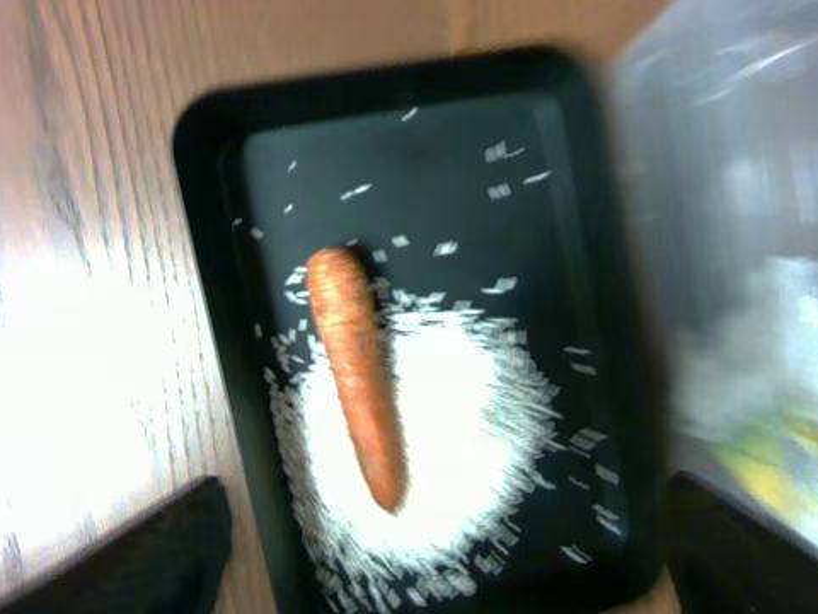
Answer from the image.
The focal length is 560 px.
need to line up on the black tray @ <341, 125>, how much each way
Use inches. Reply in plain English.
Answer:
I'd say 1.8 in left and 1.3 in up.
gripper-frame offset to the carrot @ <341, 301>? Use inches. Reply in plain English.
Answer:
The gripper should go 1.7 in left, 1.3 in down and 6.0 in forward.
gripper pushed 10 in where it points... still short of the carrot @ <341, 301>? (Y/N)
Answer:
N
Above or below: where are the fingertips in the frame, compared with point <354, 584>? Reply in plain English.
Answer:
In the frame, the fingertips are above point <354, 584>.
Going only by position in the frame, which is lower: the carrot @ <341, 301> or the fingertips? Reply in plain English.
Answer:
In the frame, the fingertips appear lower than the carrot @ <341, 301>.
